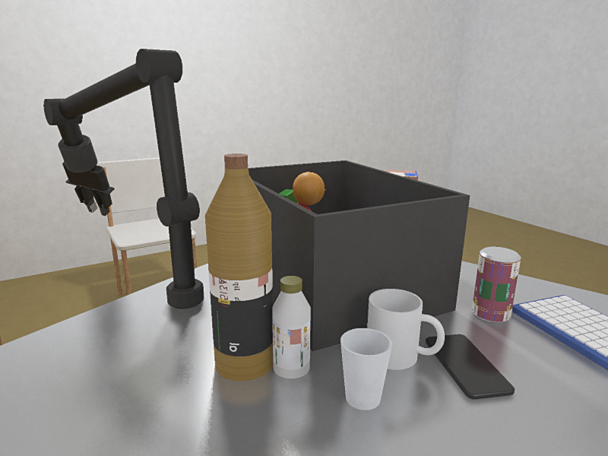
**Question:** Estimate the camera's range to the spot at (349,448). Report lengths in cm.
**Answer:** 50.9 centimetres

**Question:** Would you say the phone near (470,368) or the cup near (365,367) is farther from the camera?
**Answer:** the phone

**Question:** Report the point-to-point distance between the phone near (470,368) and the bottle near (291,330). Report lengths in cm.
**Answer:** 26.9 centimetres

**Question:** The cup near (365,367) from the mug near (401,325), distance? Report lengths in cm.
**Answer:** 11.2 centimetres

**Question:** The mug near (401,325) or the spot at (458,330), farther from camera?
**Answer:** the spot at (458,330)

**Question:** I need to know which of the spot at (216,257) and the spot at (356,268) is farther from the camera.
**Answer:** the spot at (356,268)

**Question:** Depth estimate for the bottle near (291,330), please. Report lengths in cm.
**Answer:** 60.4 centimetres

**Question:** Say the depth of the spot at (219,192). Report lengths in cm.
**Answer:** 56.6 centimetres

